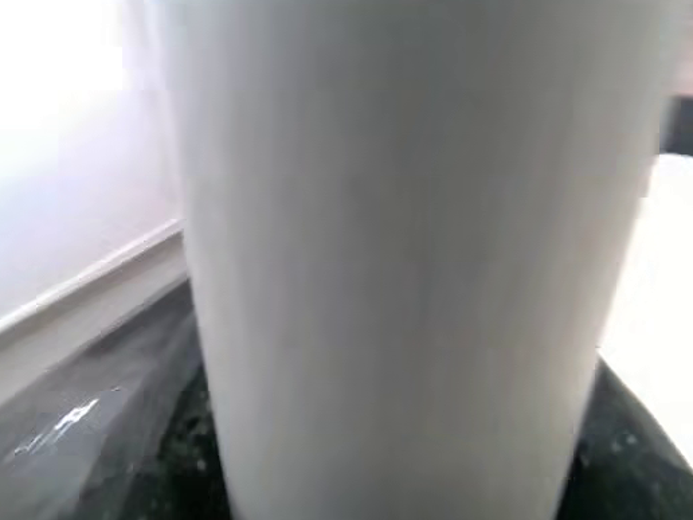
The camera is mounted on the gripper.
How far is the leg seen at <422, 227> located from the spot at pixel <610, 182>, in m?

0.018 meters

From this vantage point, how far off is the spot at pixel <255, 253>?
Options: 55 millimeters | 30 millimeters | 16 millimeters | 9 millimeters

55 millimeters

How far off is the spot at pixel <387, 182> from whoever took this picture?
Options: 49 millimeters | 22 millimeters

49 millimeters

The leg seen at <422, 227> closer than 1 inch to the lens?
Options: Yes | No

No

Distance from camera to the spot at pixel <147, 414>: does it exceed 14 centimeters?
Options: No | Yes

No

